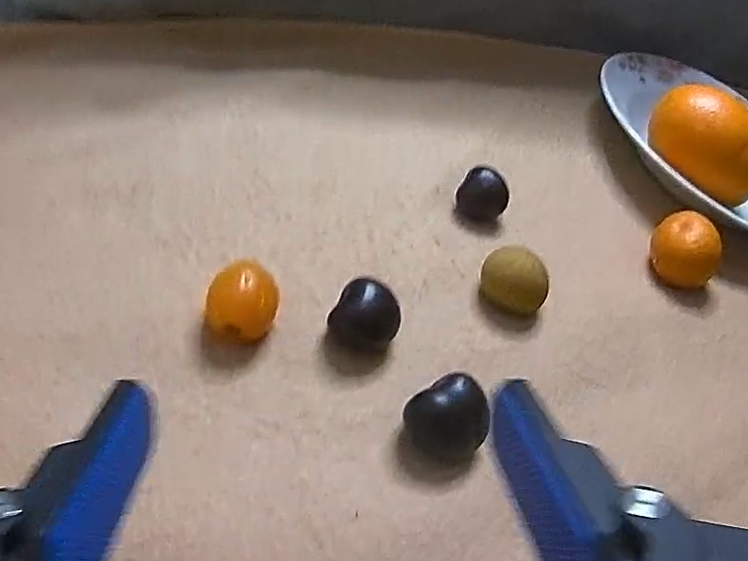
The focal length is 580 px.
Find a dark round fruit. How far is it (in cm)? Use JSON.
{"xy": [367, 314], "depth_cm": 18.8}
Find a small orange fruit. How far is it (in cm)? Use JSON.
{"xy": [686, 250], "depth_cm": 22.6}
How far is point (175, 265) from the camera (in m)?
0.209
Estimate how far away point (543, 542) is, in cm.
8.1
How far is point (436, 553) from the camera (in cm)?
14.8
